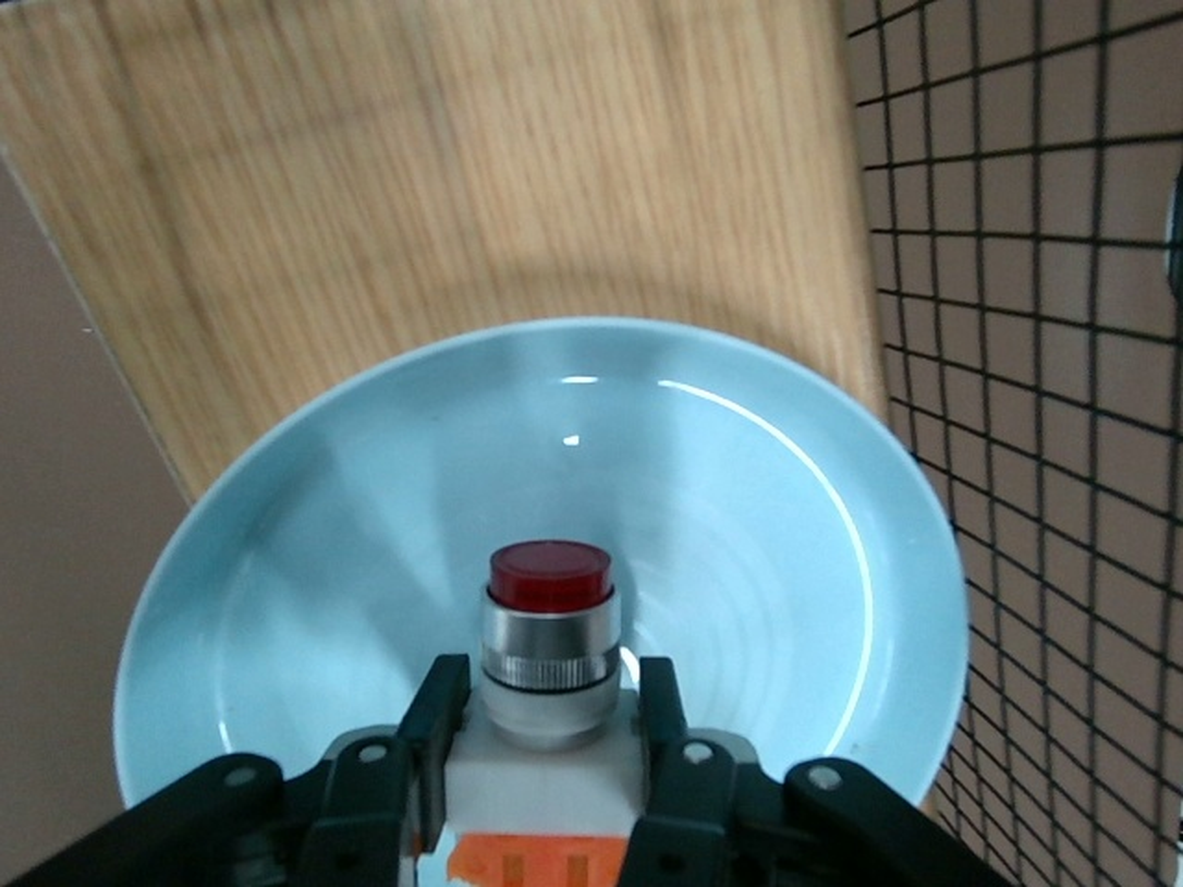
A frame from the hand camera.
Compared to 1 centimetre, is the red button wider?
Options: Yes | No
Yes
